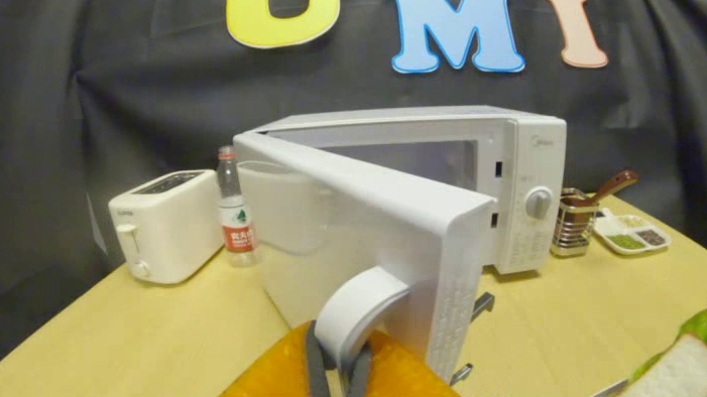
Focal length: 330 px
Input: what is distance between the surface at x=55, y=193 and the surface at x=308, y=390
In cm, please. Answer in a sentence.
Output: In the real scene, the surface at x=55, y=193 and the surface at x=308, y=390 are separated by 96 centimetres, point to point.
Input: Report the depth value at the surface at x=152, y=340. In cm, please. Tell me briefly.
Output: The depth of the surface at x=152, y=340 is 35 centimetres.
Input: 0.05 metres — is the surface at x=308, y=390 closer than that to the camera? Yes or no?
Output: no
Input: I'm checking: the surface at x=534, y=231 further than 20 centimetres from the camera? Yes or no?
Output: yes
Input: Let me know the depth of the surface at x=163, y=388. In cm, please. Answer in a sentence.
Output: The z-distance from the camera to the surface at x=163, y=388 is 27 centimetres.
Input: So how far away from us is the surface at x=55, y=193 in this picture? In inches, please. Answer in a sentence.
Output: Looking through the camera, the surface at x=55, y=193 is about 24 inches away.
